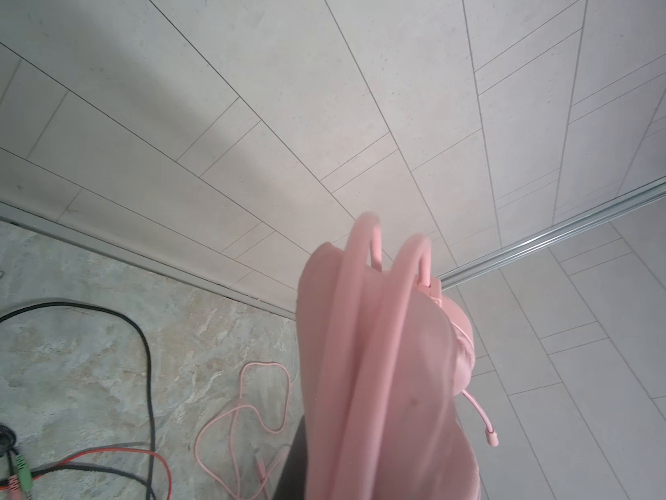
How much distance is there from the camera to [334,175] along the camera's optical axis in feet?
1.56

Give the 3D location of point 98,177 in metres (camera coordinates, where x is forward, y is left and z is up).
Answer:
(0.377, 0.328, 0.095)

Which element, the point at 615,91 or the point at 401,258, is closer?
the point at 401,258

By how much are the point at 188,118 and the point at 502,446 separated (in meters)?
0.91

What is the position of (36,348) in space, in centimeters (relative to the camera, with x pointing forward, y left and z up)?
(31.5, 36.4, -11.2)

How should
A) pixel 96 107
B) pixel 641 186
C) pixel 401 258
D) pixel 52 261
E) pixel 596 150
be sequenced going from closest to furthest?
pixel 401 258, pixel 96 107, pixel 52 261, pixel 596 150, pixel 641 186

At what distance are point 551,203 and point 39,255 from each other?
0.96 metres

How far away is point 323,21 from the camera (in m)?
0.31

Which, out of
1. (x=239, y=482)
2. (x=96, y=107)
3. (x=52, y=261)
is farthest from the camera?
(x=239, y=482)

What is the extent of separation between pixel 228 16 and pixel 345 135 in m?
0.19

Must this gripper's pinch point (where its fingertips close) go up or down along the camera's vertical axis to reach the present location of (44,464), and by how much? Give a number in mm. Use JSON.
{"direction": "down", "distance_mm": 165}

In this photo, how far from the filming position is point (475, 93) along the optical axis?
415mm

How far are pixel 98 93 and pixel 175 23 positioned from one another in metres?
0.12

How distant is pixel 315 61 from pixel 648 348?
845mm

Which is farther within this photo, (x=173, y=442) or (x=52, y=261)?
(x=173, y=442)

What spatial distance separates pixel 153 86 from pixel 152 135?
62 millimetres

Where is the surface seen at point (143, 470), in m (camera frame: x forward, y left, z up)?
(0.351, 0.259, -0.281)

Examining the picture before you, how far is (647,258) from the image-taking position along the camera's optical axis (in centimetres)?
67.2

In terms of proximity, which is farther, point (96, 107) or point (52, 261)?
point (52, 261)

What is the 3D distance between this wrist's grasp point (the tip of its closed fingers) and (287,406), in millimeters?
625

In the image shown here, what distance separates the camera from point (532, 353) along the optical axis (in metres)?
0.71

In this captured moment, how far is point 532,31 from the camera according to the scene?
36.6cm

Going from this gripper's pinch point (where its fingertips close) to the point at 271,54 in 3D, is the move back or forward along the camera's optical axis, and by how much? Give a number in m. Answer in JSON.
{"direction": "forward", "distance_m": 0.229}

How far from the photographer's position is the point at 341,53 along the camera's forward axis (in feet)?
1.10

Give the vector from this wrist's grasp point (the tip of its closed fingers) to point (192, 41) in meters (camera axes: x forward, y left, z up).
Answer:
(0.203, 0.140, 0.258)

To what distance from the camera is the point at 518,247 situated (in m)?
0.80

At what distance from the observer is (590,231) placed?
0.74 metres
